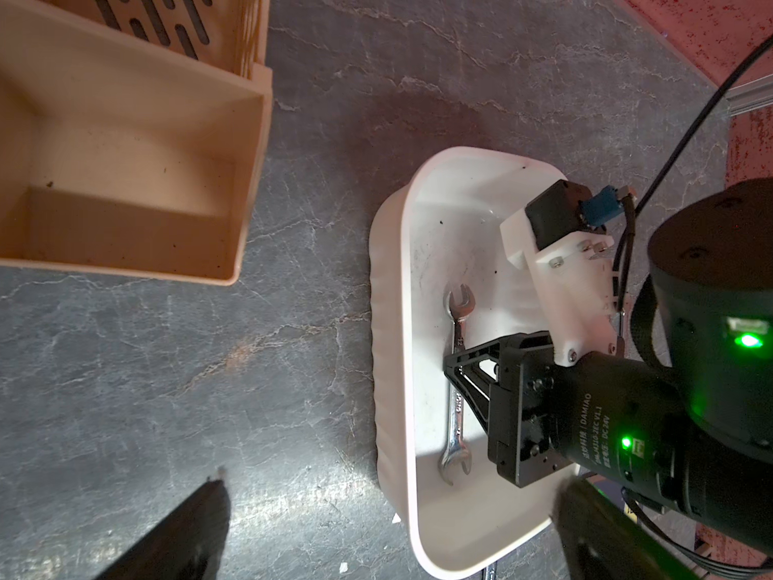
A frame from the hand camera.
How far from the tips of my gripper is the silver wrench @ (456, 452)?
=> 8.3 in.
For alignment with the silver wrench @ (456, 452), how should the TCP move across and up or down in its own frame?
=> 2.1 in to the right, 5.8 in down.
